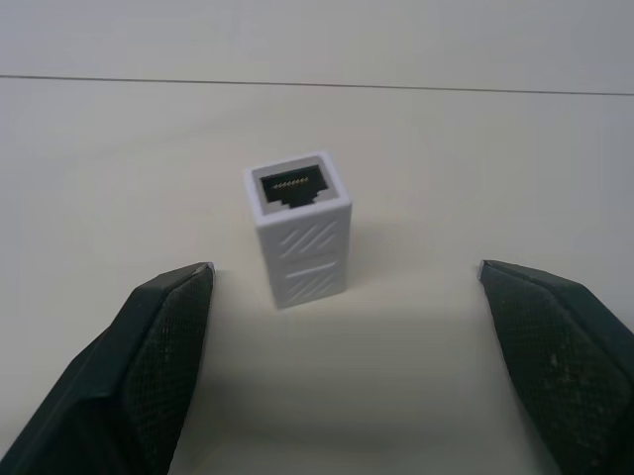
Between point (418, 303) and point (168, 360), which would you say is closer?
point (168, 360)

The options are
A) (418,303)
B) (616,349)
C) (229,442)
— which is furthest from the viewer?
(418,303)

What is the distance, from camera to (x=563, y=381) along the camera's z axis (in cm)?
6.6

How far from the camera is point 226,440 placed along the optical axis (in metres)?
0.08

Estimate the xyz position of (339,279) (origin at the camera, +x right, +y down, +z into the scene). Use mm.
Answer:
(6, 10, 100)

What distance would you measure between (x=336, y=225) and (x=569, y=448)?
0.06 m

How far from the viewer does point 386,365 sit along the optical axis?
0.09 metres

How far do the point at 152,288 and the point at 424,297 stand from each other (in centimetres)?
6.7

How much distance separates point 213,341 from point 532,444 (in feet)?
0.24

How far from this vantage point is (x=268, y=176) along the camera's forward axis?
0.296ft

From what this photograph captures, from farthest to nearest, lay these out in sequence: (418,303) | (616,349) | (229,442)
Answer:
(418,303) > (229,442) > (616,349)

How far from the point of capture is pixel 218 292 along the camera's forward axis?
105 millimetres

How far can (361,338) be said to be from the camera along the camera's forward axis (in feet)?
0.32

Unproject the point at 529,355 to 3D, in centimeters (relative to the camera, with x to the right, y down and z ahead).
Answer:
(4.2, 2.3, 7.6)

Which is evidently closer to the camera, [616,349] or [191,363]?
[616,349]

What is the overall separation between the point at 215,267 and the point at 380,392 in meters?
0.06

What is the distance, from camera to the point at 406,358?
9.4 cm

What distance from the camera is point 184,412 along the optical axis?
2.97 inches

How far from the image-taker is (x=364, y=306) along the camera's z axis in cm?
10.3

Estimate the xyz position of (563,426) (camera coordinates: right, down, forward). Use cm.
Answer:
(4.2, 3.2, 6.6)

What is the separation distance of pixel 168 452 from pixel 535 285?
7.5 centimetres

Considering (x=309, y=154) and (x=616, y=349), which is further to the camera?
(x=309, y=154)
